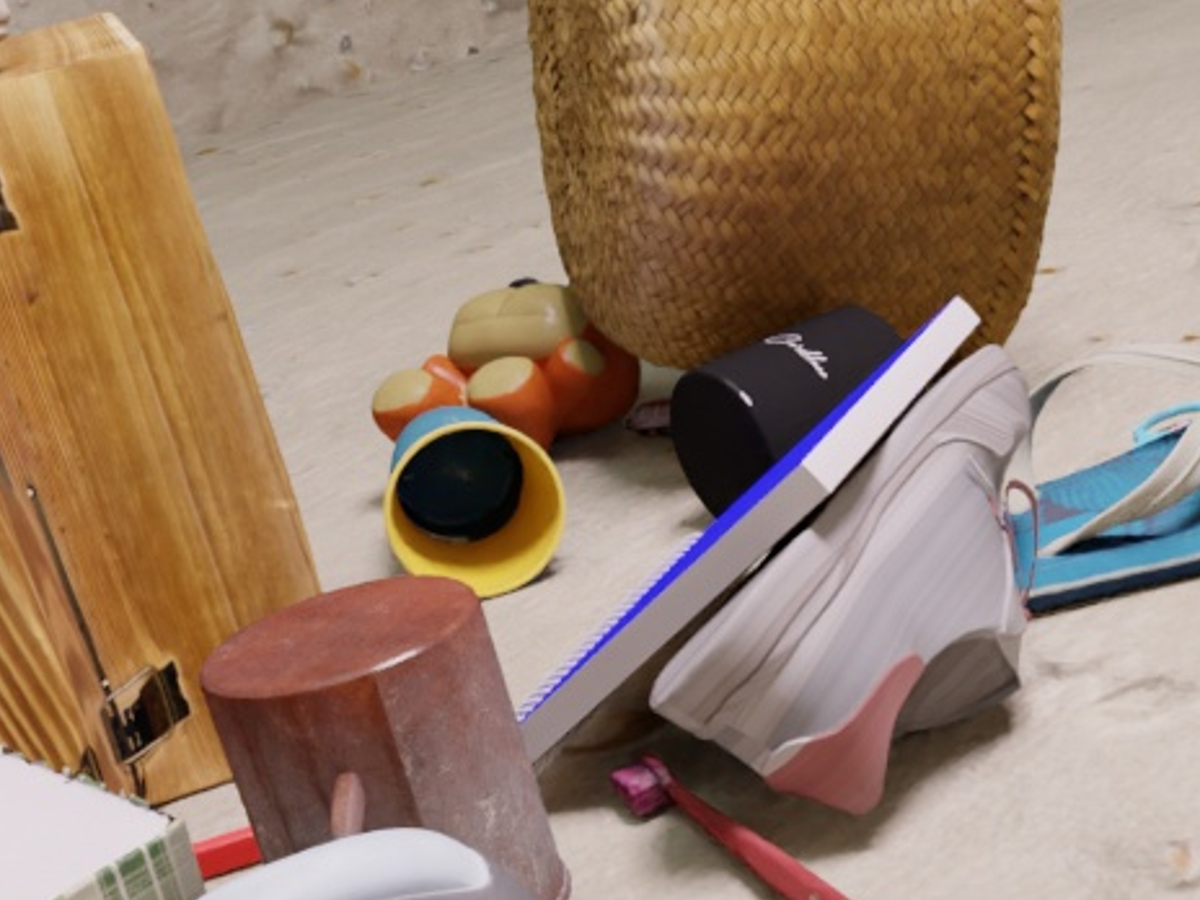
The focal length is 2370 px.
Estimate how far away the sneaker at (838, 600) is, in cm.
81.6
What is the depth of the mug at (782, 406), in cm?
103.8
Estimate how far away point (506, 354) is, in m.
1.18
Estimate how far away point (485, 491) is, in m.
1.04
